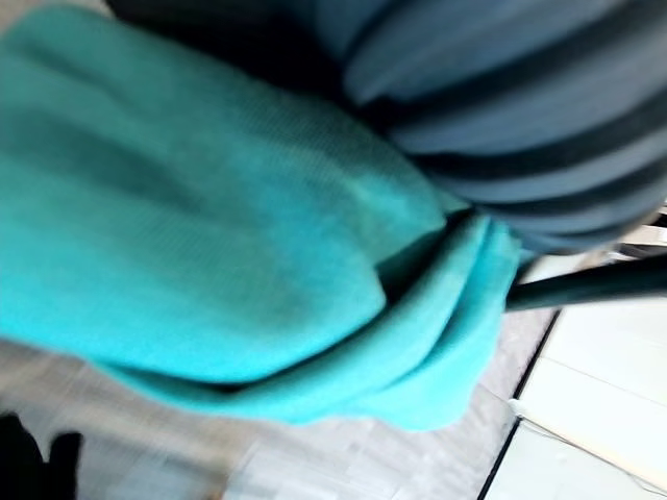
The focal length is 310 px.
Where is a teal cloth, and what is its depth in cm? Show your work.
Location: (214, 239)
Opposite edges: (166, 401), (287, 91)
Apparent size = √((287 − 166)² + (401 − 91)²) = 333 px
Actual size ≈ 6.9 cm
Depth = focal length × actual size / apparent size = 310 × 6.9 / 333 = 6.4 cm
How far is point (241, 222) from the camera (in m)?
0.062
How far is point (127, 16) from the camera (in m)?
0.075
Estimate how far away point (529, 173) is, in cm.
6.5
